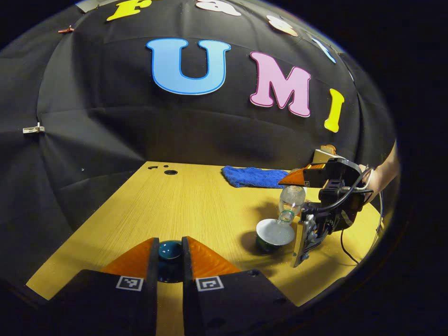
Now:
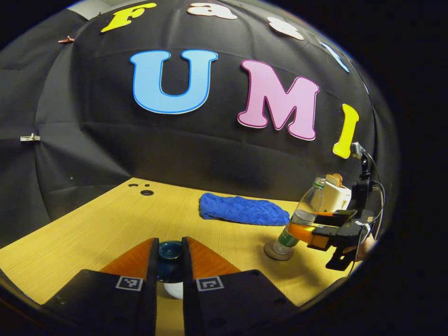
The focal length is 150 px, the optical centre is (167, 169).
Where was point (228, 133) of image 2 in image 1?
[241, 111]
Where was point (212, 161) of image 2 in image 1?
[228, 137]
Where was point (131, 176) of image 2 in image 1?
[145, 160]
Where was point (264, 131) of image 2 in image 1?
[270, 109]
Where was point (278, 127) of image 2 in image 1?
[281, 106]
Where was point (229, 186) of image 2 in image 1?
[243, 160]
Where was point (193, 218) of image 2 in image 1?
[226, 188]
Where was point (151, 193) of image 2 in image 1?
[175, 172]
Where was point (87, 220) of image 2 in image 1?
[130, 205]
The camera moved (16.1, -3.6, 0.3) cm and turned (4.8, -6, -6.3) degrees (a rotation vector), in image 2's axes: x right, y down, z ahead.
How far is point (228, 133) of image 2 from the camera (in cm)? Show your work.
Same point in image 1: (241, 111)
Lens distortion: too large to triangulate
Depth ≈ 50.5 cm
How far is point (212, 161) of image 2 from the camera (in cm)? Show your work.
Same point in image 1: (228, 137)
Lens distortion: too large to triangulate
Depth ≈ 57.2 cm
